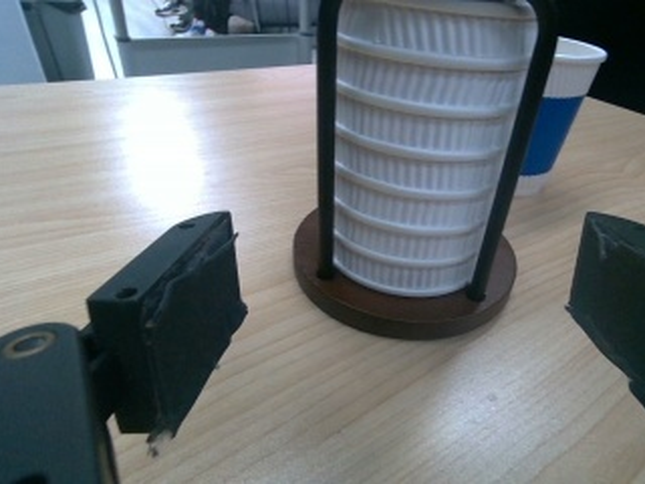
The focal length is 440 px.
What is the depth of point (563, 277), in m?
0.221
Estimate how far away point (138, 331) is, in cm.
6.7
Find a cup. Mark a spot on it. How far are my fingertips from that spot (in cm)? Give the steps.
Where the fingertips would meet: pixel (416, 271), depth ~ 11.4 cm
Cup: pixel (561, 101), depth ~ 25.0 cm
Forward = object depth - fingertip depth = 25.0 - 11.4 = 13.6 cm
Right of the fingertips ~ 9.5 cm
Down from the fingertips ~ -8.8 cm
Distance = sqrt(forward**2 + right**2 + down**2) = sqrt(13.6**2 + 9.5**2 + (-8.8)**2) = 18.8 cm
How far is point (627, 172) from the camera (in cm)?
34.1
